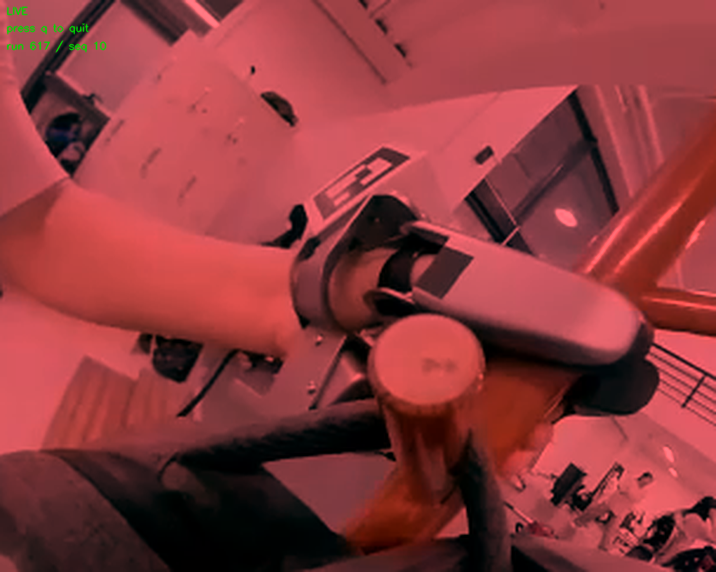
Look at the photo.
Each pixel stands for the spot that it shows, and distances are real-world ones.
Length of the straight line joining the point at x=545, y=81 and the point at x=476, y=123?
Approx. 1.79 m
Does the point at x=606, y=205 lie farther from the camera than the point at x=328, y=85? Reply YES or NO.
YES
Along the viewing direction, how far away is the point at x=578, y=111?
Approx. 3.75 m
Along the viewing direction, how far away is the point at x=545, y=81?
Approx. 1.47 m
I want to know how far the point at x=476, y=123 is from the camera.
Approx. 3.16 m
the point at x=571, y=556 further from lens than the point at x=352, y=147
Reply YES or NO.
NO
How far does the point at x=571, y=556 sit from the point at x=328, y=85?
Approx. 3.18 m
